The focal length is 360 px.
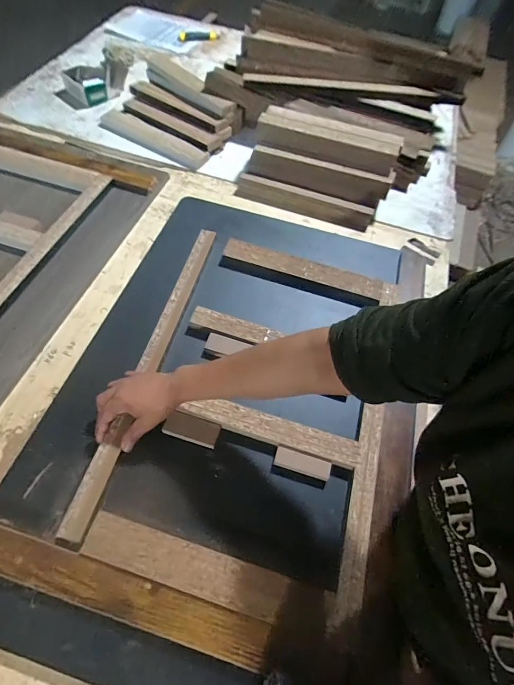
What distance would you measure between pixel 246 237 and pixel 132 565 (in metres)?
0.624

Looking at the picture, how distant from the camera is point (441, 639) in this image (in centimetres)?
41.7

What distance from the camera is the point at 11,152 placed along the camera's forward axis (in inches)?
32.88

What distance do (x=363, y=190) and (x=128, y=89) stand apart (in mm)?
707

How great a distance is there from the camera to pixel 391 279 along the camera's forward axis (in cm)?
72.6

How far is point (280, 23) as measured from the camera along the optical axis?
3.770ft

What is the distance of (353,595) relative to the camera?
0.439m

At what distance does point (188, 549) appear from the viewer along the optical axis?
1.481 ft

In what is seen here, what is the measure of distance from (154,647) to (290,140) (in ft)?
3.069

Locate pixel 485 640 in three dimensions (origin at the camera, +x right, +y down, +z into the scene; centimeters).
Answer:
(16.2, 21.1, 25.8)

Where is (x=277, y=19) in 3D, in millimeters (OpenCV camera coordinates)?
(64, -996, 1119)

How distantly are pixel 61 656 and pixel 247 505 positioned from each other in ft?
0.845

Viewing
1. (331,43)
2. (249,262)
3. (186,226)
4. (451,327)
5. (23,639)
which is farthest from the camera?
(331,43)

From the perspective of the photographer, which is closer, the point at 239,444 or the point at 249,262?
the point at 239,444

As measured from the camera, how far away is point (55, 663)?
0.402m

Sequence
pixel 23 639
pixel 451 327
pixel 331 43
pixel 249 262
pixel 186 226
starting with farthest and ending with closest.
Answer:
pixel 331 43, pixel 186 226, pixel 249 262, pixel 23 639, pixel 451 327

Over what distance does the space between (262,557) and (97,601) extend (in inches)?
7.79

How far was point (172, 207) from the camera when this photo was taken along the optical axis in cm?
82.4

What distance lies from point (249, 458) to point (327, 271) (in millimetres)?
391

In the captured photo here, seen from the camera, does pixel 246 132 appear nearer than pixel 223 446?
No

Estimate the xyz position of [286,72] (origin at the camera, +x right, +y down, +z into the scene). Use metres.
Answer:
(0.077, -0.712, 0.957)

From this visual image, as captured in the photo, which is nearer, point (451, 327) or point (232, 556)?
point (451, 327)

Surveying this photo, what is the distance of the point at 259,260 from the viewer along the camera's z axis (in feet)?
2.343
